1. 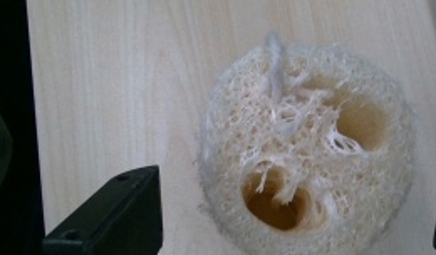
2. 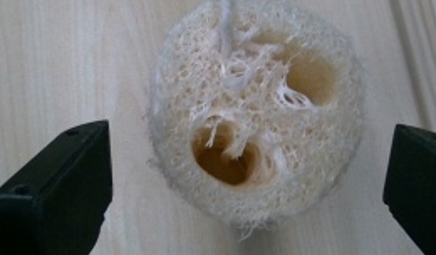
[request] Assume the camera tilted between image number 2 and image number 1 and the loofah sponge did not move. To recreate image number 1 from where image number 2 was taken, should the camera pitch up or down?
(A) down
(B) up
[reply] B
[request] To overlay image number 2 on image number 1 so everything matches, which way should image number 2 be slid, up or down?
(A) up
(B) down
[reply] B
